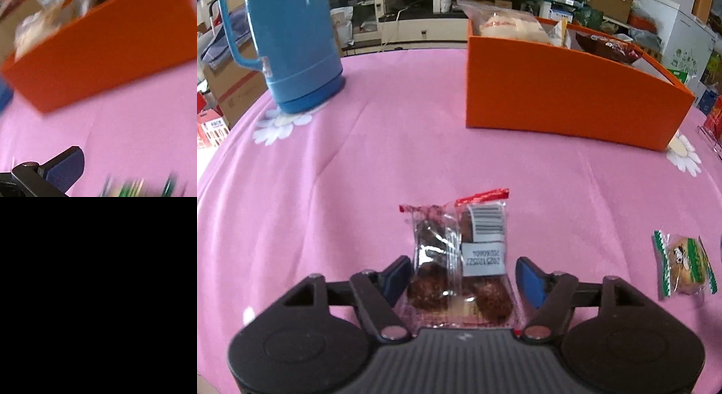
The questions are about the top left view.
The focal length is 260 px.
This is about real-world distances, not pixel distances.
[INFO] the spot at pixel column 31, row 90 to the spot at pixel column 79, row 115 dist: 8.4 centimetres
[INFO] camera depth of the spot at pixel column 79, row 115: 33.7 centimetres
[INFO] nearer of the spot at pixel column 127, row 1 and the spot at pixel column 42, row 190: the spot at pixel column 42, row 190
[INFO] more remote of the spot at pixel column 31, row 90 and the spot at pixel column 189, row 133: the spot at pixel column 31, row 90
